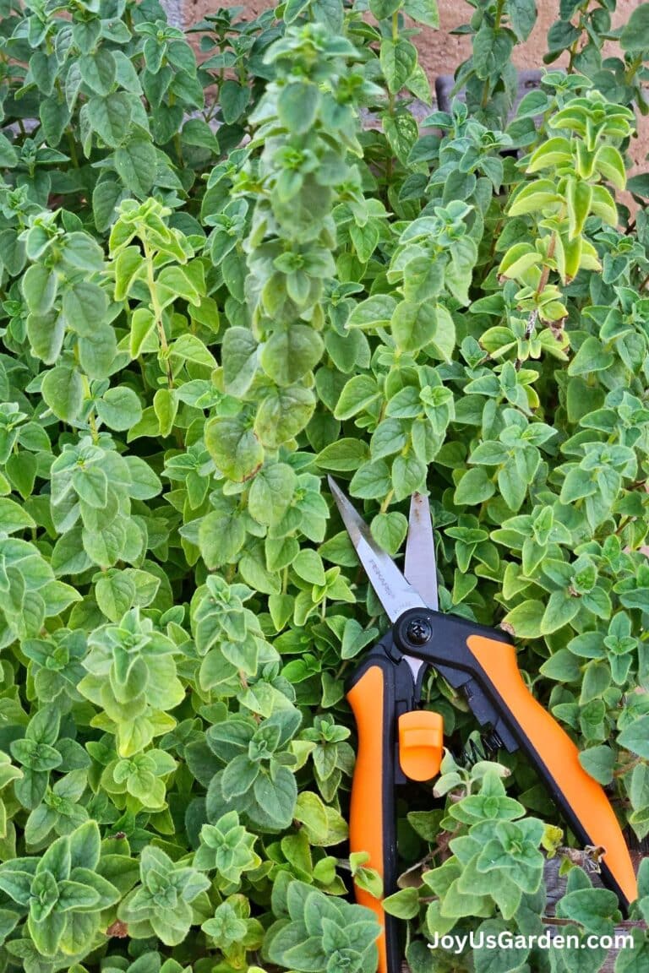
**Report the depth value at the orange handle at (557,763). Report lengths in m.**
0.527 m

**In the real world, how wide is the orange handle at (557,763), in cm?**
1.5 cm

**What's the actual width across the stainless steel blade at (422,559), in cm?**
1.1 cm

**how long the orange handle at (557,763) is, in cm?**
10.4 cm

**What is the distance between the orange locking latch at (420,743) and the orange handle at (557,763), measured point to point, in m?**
0.048 m

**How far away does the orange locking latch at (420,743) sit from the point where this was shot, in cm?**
51.9 cm

